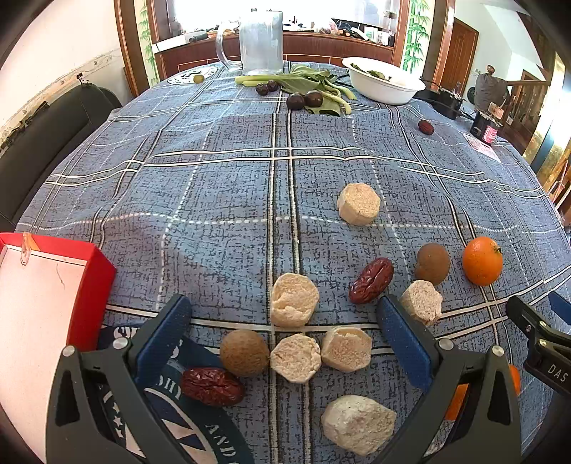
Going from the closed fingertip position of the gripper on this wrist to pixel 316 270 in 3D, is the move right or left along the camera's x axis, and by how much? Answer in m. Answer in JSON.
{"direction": "right", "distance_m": 0.019}

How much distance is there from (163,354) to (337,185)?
0.157 metres

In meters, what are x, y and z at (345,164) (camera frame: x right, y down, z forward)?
(0.054, -0.061, 0.177)

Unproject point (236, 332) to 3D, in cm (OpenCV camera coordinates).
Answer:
(-2.0, 4.2, 8.7)

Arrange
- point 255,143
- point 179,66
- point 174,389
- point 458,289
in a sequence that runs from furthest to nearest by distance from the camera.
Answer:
point 179,66, point 255,143, point 458,289, point 174,389

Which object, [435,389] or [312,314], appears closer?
[435,389]

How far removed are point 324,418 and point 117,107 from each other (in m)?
1.430

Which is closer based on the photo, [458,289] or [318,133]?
[458,289]

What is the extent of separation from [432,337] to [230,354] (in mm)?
83

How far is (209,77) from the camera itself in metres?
0.370

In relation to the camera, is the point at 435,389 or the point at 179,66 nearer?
the point at 435,389

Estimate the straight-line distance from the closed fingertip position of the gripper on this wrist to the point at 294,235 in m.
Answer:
0.036

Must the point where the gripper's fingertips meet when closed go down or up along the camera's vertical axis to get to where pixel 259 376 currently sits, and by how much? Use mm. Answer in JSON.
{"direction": "down", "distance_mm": 32}

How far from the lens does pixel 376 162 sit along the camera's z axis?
0.178 metres

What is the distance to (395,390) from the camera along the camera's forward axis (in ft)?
0.261

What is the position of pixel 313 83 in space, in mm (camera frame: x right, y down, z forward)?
(46, -229, 272)

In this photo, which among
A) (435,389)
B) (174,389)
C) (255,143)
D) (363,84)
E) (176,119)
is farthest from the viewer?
(363,84)

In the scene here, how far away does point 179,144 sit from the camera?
0.199 m

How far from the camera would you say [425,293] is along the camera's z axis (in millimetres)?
95

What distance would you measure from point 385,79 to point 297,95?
18.1 cm

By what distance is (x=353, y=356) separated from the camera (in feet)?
0.273

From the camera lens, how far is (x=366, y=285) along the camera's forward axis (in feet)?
0.338

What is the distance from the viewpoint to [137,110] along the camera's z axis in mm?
288

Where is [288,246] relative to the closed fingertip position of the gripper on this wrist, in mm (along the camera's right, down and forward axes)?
(4, -28, 0)

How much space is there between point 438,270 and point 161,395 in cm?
16.4

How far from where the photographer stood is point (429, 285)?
98mm
